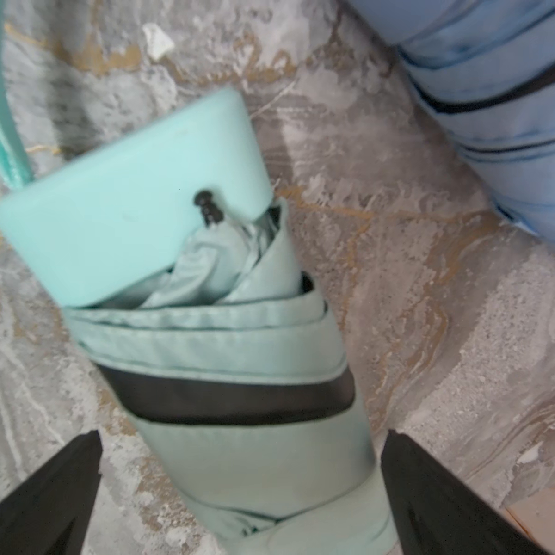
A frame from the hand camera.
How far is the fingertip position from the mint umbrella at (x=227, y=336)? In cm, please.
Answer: 5.1
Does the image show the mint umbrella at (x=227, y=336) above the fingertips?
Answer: yes
